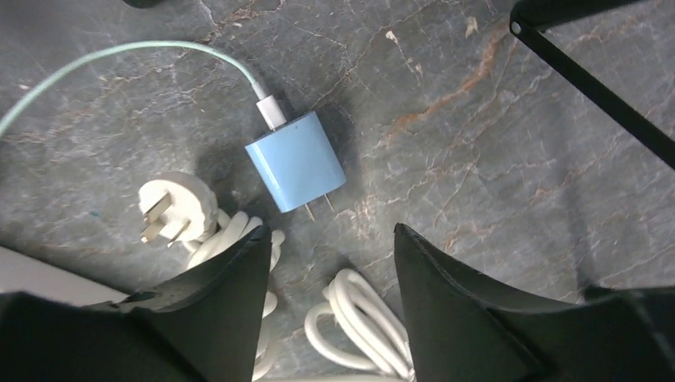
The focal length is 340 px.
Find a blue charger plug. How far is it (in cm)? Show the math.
Pixel: (294, 158)
Edge pixels: (279, 128), (314, 198)
Apparent span = √((314 - 279)² + (198 - 128)²) = 78 px
Real span ≈ 4.1 cm
Depth = focal length × real span / apparent span = 340 × 4.1 / 78 = 17.9 cm
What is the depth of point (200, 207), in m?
0.17
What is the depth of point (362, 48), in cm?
19.6
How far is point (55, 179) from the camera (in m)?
0.20
